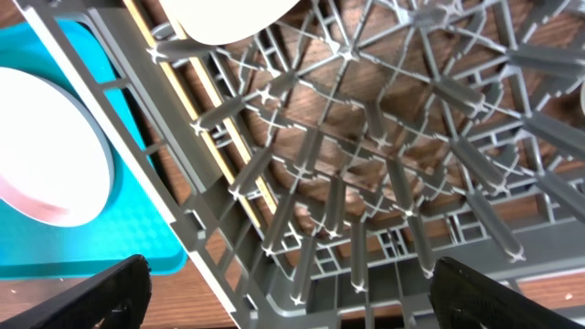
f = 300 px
**Am I, at my fingertips, closer than 8 inches to the dish rack at (299, 293)?**
yes

